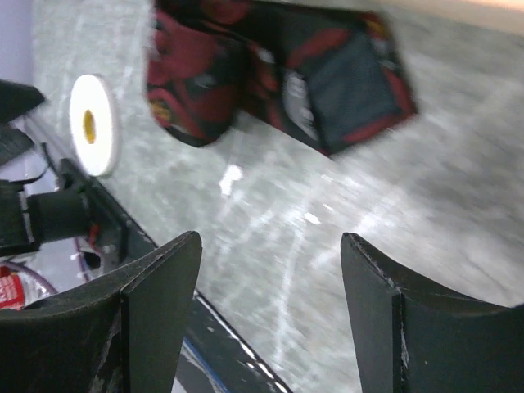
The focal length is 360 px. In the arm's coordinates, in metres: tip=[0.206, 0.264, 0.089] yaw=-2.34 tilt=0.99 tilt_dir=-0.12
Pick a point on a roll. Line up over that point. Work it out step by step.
Roll: at (95, 128)
Where the gripper would land: (366, 213)
Offset right in the image ≈ -0.355 m
Offset up in the image ≈ 0.058 m
Image right, in the arm's axes = (cos(yaw), sin(yaw)) = (cos(-2.34), sin(-2.34)) = (-0.696, -0.718)
Image up, in the arm's axes = (-sin(yaw), cos(yaw)) = (0.718, -0.696)
Move = offset right × image right + offset up × image up = -0.355 × (-0.696, -0.718) + 0.058 × (0.718, -0.696) = (0.289, 0.215) m
New position = tip + move = (0.206, 0.264) + (0.289, 0.215) = (0.495, 0.479) m
Distance to move = √(0.289² + 0.215²) = 0.360 m
Lined up already (within 0.02 m)? 0.360 ≥ 0.02, so no
